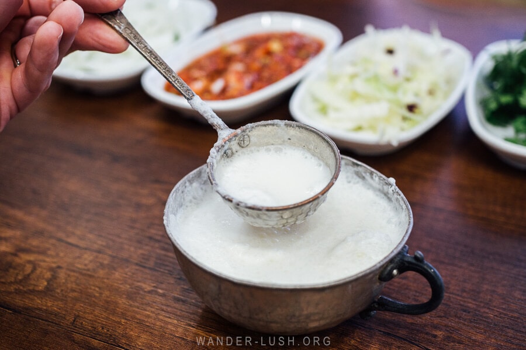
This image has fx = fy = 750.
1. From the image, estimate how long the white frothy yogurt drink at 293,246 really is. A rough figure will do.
5 in.
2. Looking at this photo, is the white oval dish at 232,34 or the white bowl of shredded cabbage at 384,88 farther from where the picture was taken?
The white oval dish.
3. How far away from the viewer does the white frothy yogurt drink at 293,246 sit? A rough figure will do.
16 in.
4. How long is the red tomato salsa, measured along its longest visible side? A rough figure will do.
6 in.
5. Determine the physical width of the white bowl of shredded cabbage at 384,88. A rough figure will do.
4 in.
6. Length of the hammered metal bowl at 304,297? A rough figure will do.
5 in.
